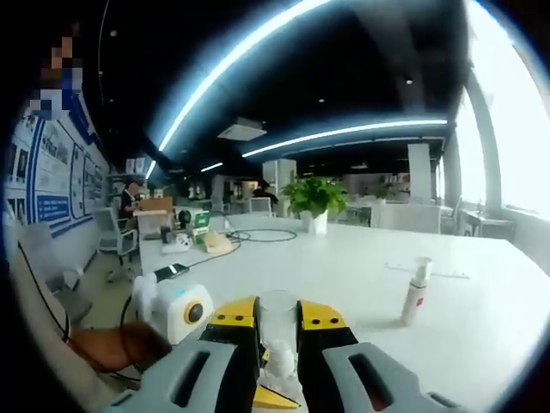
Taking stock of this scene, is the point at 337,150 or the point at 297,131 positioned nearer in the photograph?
the point at 297,131

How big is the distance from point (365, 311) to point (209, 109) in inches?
141.70

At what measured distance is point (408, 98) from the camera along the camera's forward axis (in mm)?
1982

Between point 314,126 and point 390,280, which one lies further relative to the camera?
point 314,126

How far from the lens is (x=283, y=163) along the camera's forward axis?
538.6 centimetres

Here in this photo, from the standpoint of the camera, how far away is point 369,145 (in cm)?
433.3

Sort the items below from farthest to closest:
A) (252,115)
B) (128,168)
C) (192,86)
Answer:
(128,168)
(252,115)
(192,86)

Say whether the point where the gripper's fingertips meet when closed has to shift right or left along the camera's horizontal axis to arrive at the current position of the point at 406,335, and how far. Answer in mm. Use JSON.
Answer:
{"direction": "right", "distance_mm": 194}

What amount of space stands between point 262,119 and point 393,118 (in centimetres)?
261.8

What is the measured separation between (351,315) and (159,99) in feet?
11.75

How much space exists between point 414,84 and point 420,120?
1088mm

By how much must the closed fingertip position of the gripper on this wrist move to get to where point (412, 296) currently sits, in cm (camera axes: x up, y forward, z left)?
(-8.0, 8.7, -19.6)

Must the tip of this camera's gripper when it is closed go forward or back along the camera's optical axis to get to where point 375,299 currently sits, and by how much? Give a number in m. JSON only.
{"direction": "forward", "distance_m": 0.196}

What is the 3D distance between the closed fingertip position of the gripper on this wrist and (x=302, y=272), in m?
0.40

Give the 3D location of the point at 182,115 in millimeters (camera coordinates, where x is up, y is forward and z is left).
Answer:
(1729, 2574, 1788)

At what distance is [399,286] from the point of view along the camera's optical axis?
1.170ft

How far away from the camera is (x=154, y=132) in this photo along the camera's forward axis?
319.5 cm

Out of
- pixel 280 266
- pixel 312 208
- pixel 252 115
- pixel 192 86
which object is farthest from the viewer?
pixel 252 115

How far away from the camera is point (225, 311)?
0.08m

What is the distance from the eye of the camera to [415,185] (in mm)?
3774

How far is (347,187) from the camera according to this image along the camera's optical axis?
4.92 m

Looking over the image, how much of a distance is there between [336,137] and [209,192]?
3926 millimetres

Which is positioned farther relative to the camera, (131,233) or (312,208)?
(131,233)

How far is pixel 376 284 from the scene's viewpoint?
0.39 m

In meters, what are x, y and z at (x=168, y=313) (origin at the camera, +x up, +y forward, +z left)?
(-0.090, 0.120, 0.101)

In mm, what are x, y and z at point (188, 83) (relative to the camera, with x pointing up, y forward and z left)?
(1917, 1930, 1391)

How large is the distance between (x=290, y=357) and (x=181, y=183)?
19.158 feet
